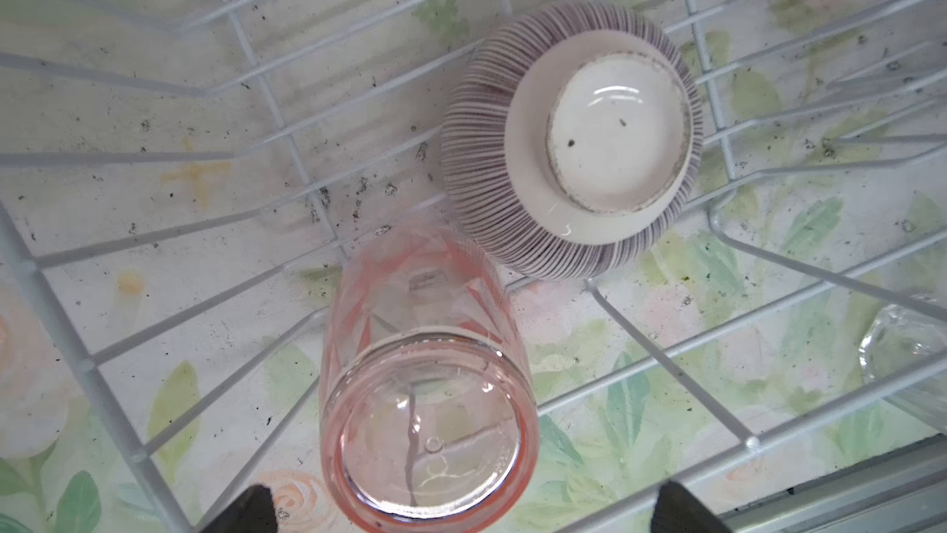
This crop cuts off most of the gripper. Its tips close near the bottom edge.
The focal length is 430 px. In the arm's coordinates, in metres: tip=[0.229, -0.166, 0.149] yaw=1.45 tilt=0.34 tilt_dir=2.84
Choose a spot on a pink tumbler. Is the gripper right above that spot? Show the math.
Pink tumbler: at (427, 389)
Spot straight below the gripper: (457, 457)
Error right in the image ≈ -0.007 m
Error up in the image ≈ 0.019 m
Image right, in the arm's axes = (cos(yaw), sin(yaw)) = (cos(1.45), sin(1.45)) = (0.121, 0.993)
Image up, in the arm's axes = (-sin(yaw), cos(yaw)) = (-0.993, 0.121)
Move = error right × image right + error up × image up = -0.007 × (0.121, 0.993) + 0.019 × (-0.993, 0.121) = (-0.020, -0.005) m
New position = tip + move = (0.229, -0.166) + (-0.020, -0.005) = (0.209, -0.171) m
Distance to move = √((-0.020)² + (-0.005)²) = 0.021 m
Lined up (within 0.02 m)? 0.021 ≥ 0.02, so no
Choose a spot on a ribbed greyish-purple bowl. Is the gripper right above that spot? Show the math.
Ribbed greyish-purple bowl: at (570, 140)
Spot straight below the gripper: (457, 457)
Error right in the image ≈ 0.040 m
Error up in the image ≈ 0.083 m
Image right, in the arm's axes = (cos(yaw), sin(yaw)) = (cos(1.45), sin(1.45)) = (0.121, 0.993)
Image up, in the arm's axes = (-sin(yaw), cos(yaw)) = (-0.993, 0.121)
Move = error right × image right + error up × image up = 0.040 × (0.121, 0.993) + 0.083 × (-0.993, 0.121) = (-0.078, 0.050) m
New position = tip + move = (0.229, -0.166) + (-0.078, 0.050) = (0.151, -0.116) m
Distance to move = √((-0.078)² + 0.050²) = 0.093 m
Lined up (within 0.02 m)? 0.093 ≥ 0.02, so no
